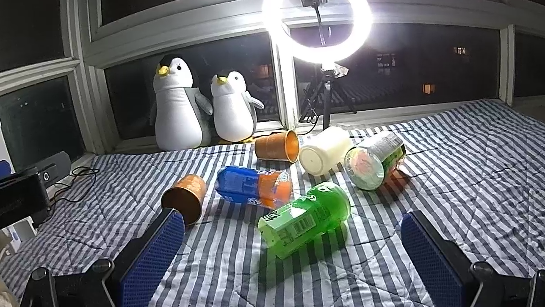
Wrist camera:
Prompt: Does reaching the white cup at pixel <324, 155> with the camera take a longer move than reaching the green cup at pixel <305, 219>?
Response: yes

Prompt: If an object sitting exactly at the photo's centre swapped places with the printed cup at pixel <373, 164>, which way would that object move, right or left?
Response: right

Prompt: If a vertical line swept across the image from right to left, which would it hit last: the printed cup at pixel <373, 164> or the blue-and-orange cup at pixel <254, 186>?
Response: the blue-and-orange cup

